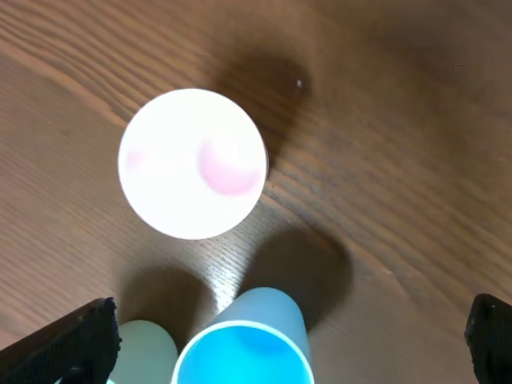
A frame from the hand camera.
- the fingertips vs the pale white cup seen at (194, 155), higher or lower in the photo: lower
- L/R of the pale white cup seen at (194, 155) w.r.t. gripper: left
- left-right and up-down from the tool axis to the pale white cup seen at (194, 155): left by 63 millimetres, down by 21 millimetres
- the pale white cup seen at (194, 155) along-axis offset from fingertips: 167 millimetres
